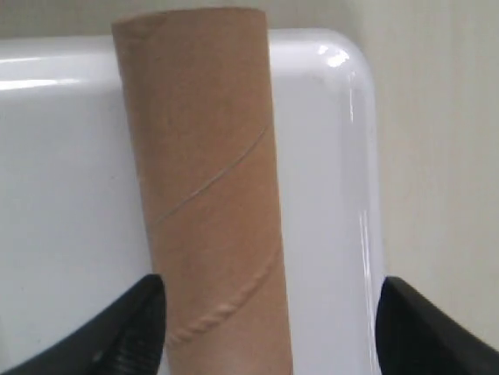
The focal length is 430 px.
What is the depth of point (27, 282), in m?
0.17
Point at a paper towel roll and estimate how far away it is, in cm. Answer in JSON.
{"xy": [194, 66], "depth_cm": 12.1}
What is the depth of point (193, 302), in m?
0.14
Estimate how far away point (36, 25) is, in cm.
15.6
